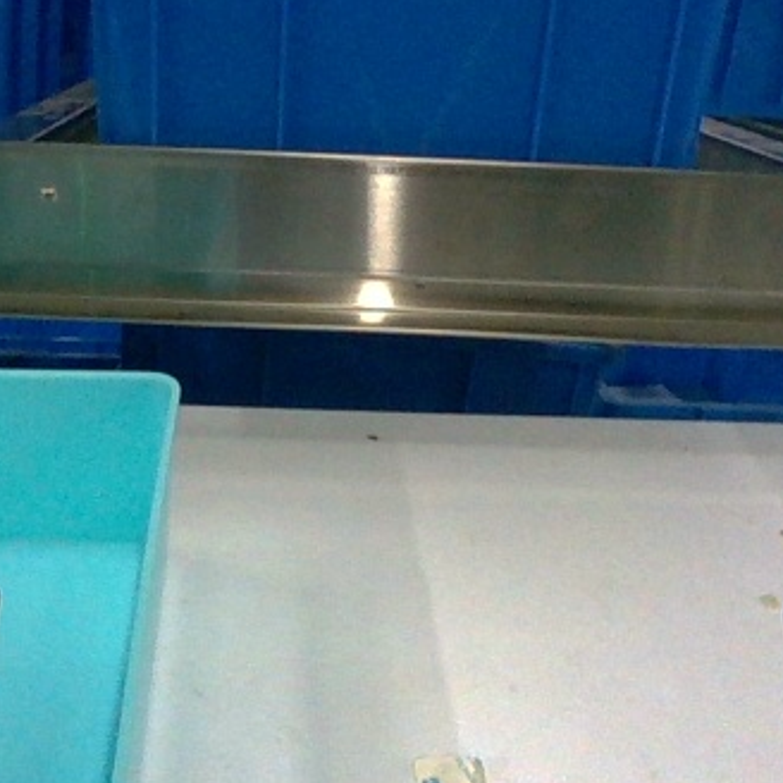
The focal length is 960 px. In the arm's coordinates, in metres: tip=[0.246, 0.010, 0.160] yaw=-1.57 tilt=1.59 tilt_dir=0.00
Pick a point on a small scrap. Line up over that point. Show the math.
Small scrap: at (445, 781)
Where the gripper would land: below the image
Offset right in the image ~ 0.054 m
Offset up in the image ~ 0.172 m
Image right, in the arm's axes = (cos(yaw), sin(yaw)) = (cos(-1.57), sin(-1.57)) = (0.001, -1.000)
Image up, in the arm's axes = (-sin(yaw), cos(yaw)) = (1.000, 0.001)
Move = offset right * image right + offset up * image up = 0.054 * (0.001, -1.000) + 0.172 * (1.000, 0.001) = (0.172, -0.054) m
Target = tip + move = (0.246, 0.010) + (0.172, -0.054) = (0.418, -0.044) m
Length of the move = sqrt(0.172**2 + (-0.054)**2) = 0.180 m
Lined up before moving (within 0.02 m)? 0.180 >= 0.02, so no
